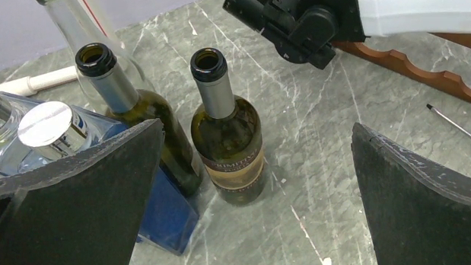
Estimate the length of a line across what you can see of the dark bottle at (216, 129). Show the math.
Actual size ≈ 7.1 cm
Edges: (193, 141), (256, 111)
Size in pixels = √((256 - 193)² + (141 - 111)²) = 70 px
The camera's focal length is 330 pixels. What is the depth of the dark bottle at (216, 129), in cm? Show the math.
Distance = focal length · actual size / size in pixels = 330 · 7.1 / 70 = 33.5 cm
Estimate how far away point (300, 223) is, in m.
0.464
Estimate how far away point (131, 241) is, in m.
0.118
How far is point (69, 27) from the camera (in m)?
0.334
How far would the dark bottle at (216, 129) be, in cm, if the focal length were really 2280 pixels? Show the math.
Distance = focal length · actual size / size in pixels = 2280 · 7.1 / 70 = 231.3 cm
